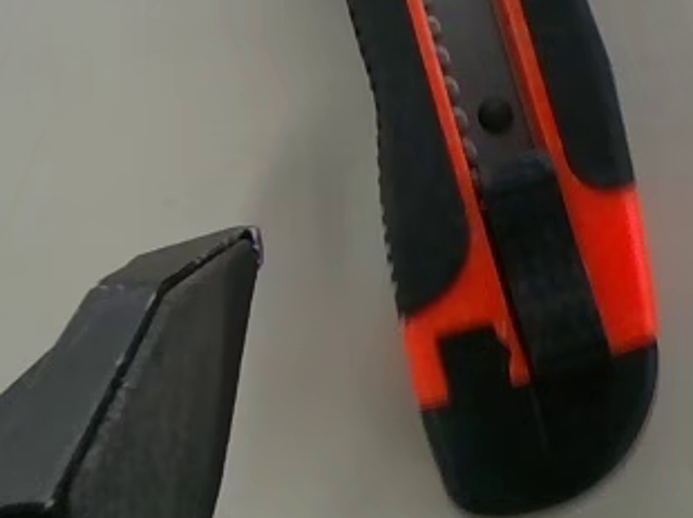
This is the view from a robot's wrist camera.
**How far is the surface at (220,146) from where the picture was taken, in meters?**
approx. 0.129 meters

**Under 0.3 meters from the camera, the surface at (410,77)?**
yes

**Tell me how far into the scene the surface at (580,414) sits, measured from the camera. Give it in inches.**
approx. 4.6 inches

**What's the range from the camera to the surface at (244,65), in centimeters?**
approx. 12.9 centimeters

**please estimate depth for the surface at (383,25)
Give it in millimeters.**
approx. 122 millimeters

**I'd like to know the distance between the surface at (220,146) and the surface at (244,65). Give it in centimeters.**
approx. 1.2 centimeters

